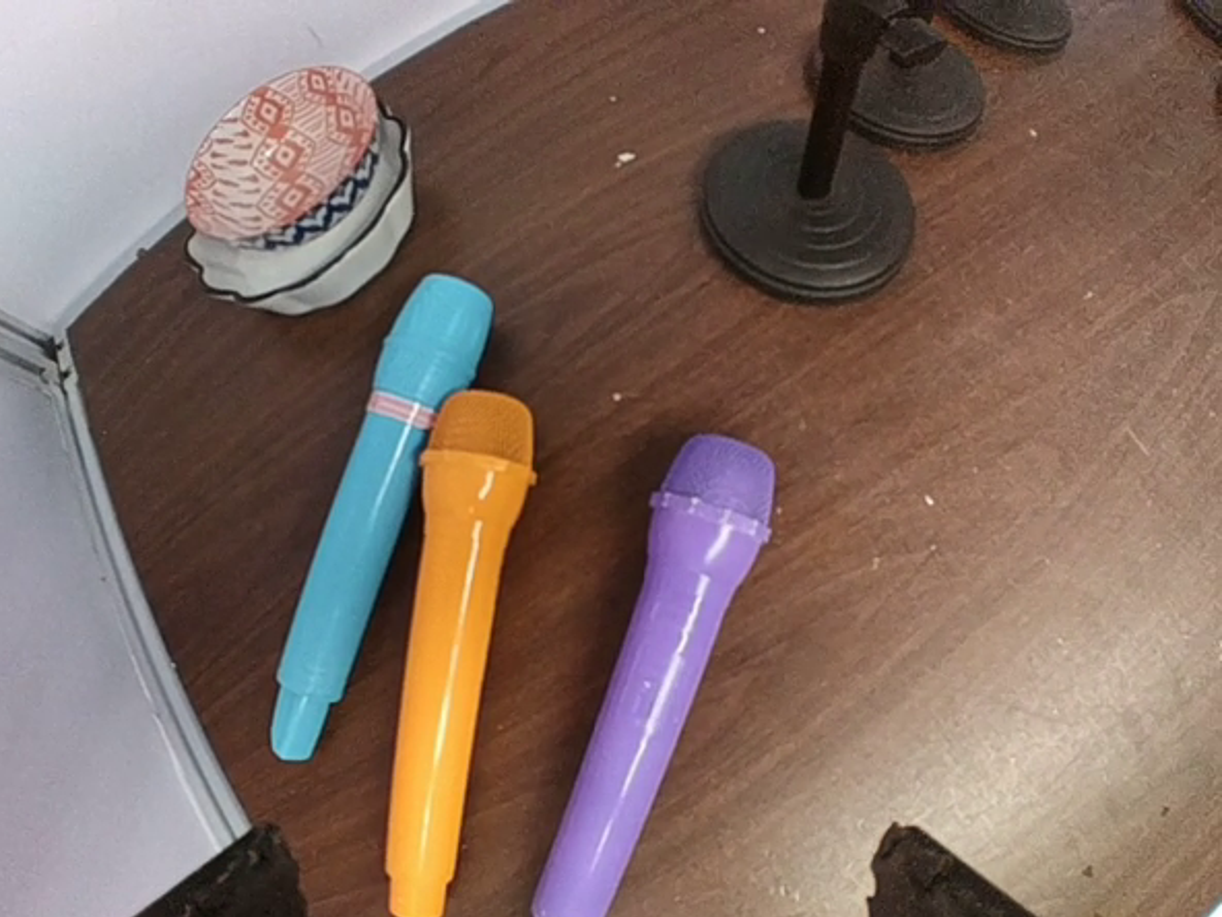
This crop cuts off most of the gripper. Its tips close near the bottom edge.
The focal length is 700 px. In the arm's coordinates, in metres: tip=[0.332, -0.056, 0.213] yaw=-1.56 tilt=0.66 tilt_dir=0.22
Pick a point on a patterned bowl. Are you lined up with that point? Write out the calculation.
Patterned bowl: pixel (279, 153)
Where the gripper would land if lowered vertically: (657, 749)
Gap right in the image ≈ -0.207 m
Gap up in the image ≈ 0.313 m
Image right, in the arm's axes = (cos(yaw), sin(yaw)) = (cos(-1.56), sin(-1.56)) = (0.011, -1.000)
Image up, in the arm's axes = (-sin(yaw), cos(yaw)) = (1.000, 0.011)
Move = gap right * image right + gap up * image up = -0.207 * (0.011, -1.000) + 0.313 * (1.000, 0.011) = (0.311, 0.210) m
New position = tip + move = (0.332, -0.056) + (0.311, 0.210) = (0.643, 0.154) m
Distance to move = sqrt(0.311^2 + 0.210^2) = 0.375 m
Lined up (within 0.02 m)? 0.375 >= 0.02, so no
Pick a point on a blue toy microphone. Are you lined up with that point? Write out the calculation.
Blue toy microphone: pixel (440, 335)
Where the gripper would land if lowered vertically: (657, 749)
Gap right in the image ≈ -0.091 m
Gap up in the image ≈ 0.175 m
Image right, in the arm's axes = (cos(yaw), sin(yaw)) = (cos(-1.56), sin(-1.56)) = (0.011, -1.000)
Image up, in the arm's axes = (-sin(yaw), cos(yaw)) = (1.000, 0.011)
Move = gap right * image right + gap up * image up = -0.091 * (0.011, -1.000) + 0.175 * (1.000, 0.011) = (0.174, 0.093) m
New position = tip + move = (0.332, -0.056) + (0.174, 0.093) = (0.506, 0.037) m
Distance to move = sqrt(0.174^2 + 0.093^2) = 0.197 m
Lined up (within 0.02 m)? 0.197 >= 0.02, so no
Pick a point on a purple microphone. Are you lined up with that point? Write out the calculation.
Purple microphone: pixel (715, 500)
Where the gripper would land if lowered vertically: (657, 749)
Gap right in the image ≈ 0.024 m
Gap up in the image ≈ 0.094 m
Image right, in the arm's axes = (cos(yaw), sin(yaw)) = (cos(-1.56), sin(-1.56)) = (0.011, -1.000)
Image up, in the arm's axes = (-sin(yaw), cos(yaw)) = (1.000, 0.011)
Move = gap right * image right + gap up * image up = 0.024 * (0.011, -1.000) + 0.094 * (1.000, 0.011) = (0.094, -0.023) m
New position = tip + move = (0.332, -0.056) + (0.094, -0.023) = (0.426, -0.079) m
Distance to move = sqrt(0.094^2 + (-0.023)^2) = 0.097 m
Lined up (within 0.02 m)? 0.097 >= 0.02, so no
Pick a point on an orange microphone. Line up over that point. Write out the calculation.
Orange microphone: pixel (475, 463)
Where the gripper would land if lowered vertically: (657, 749)
Gap right in the image ≈ -0.070 m
Gap up in the image ≈ 0.113 m
Image right, in the arm's axes = (cos(yaw), sin(yaw)) = (cos(-1.56), sin(-1.56)) = (0.011, -1.000)
Image up, in the arm's axes = (-sin(yaw), cos(yaw)) = (1.000, 0.011)
Move = gap right * image right + gap up * image up = -0.070 * (0.011, -1.000) + 0.113 * (1.000, 0.011) = (0.112, 0.071) m
New position = tip + move = (0.332, -0.056) + (0.112, 0.071) = (0.444, 0.015) m
Distance to move = sqrt(0.112^2 + 0.071^2) = 0.133 m
Lined up before the move (within 0.02 m)? 0.133 >= 0.02, so no
